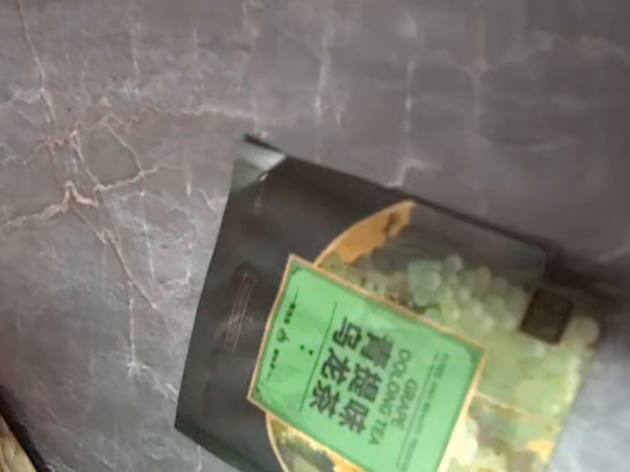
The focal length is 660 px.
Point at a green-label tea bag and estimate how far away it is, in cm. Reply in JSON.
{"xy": [383, 372], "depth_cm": 15.1}
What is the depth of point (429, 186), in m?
0.146
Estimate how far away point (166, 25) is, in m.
0.177
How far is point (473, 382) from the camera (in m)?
0.141
